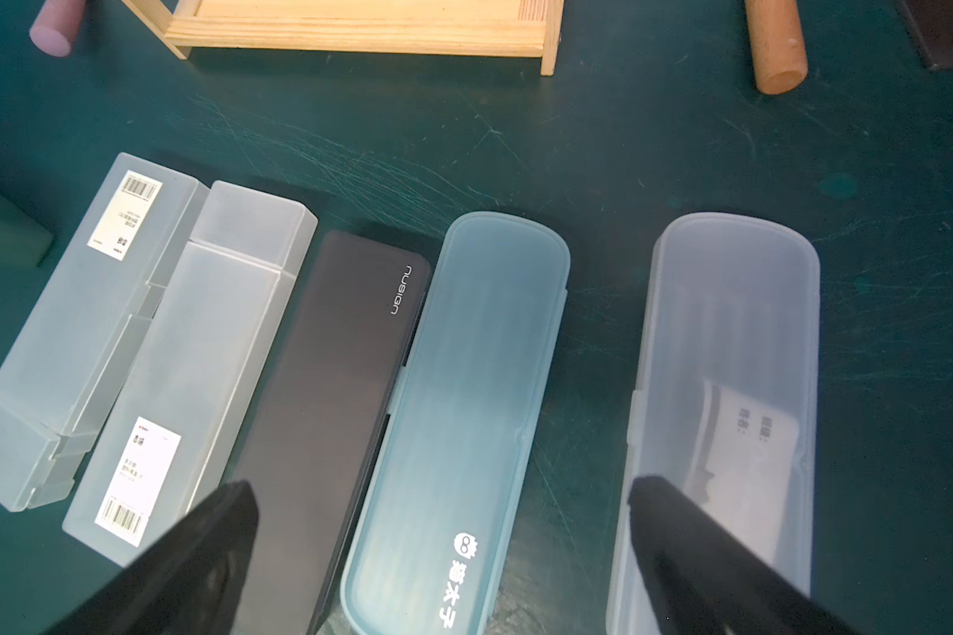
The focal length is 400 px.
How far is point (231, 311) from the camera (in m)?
0.25
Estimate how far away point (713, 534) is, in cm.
7.8
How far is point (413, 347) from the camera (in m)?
0.23
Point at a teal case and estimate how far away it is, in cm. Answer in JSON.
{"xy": [432, 535], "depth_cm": 20.5}
